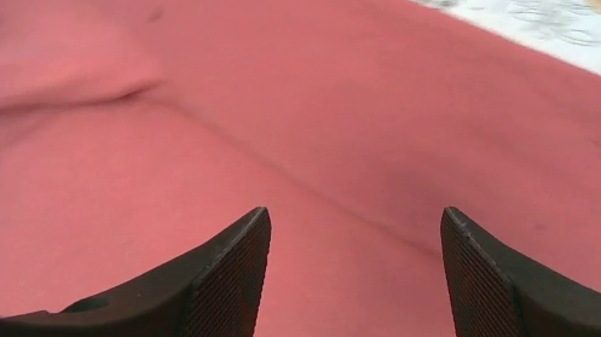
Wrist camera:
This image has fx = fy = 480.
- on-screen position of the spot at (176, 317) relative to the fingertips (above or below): below
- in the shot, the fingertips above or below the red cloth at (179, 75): below
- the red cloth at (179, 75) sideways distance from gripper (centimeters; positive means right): -12.1
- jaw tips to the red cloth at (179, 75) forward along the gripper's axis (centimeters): 16.7
